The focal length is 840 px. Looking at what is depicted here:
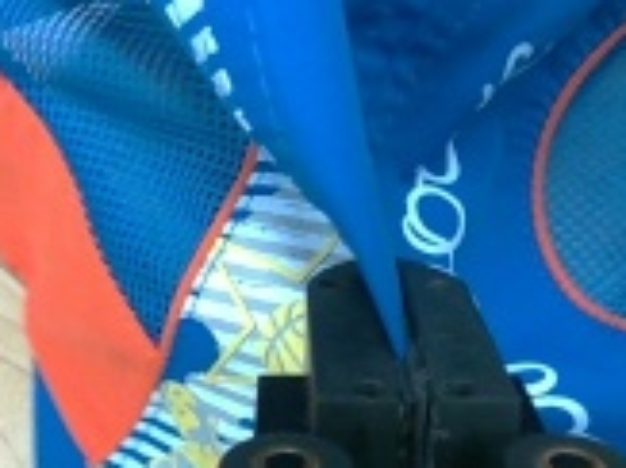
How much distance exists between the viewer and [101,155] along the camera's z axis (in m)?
0.149

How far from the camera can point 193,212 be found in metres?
0.146

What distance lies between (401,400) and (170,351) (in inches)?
2.64

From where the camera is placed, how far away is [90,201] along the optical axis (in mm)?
150

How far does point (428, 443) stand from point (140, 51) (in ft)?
0.306

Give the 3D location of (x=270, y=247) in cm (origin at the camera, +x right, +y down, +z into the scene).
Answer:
(-0.7, 0.2, 13.3)

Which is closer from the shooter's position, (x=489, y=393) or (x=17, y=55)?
(x=489, y=393)

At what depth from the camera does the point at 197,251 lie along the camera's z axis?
0.465 ft

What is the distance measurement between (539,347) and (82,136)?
0.302ft

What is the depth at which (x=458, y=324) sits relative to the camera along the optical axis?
0.310 ft

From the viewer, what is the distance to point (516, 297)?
160 millimetres

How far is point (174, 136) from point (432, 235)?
5.0 centimetres

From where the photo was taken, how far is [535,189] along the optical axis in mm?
165

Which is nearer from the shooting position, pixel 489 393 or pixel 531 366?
pixel 489 393

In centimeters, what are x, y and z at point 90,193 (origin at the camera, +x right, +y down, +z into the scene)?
(-4.0, -0.7, 15.0)

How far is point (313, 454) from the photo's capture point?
71 millimetres

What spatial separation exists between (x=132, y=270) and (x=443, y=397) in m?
0.082

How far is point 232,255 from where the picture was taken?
13.6cm

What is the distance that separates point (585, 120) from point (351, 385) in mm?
106

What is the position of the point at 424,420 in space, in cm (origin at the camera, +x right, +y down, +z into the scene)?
(1.1, 1.8, 8.1)
